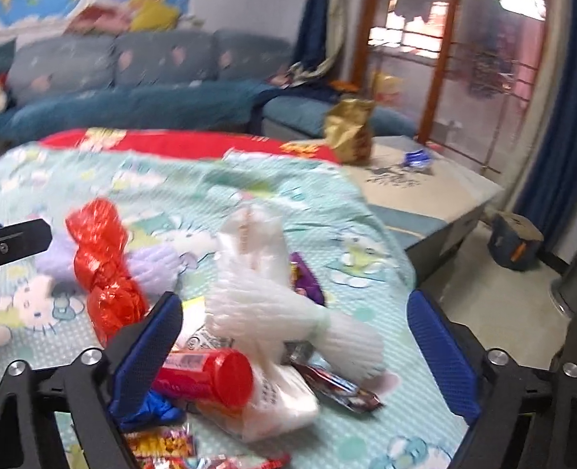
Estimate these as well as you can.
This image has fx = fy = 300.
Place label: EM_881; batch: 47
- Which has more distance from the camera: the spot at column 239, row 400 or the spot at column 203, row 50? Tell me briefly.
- the spot at column 203, row 50
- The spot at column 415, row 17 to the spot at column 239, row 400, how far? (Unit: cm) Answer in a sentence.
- They're about 289 centimetres apart.
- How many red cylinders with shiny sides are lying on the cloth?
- There is one red cylinder.
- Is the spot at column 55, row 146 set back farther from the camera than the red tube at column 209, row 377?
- Yep
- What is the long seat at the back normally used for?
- It is normally used for sitting on.
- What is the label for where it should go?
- EM_881
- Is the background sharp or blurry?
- Blurry
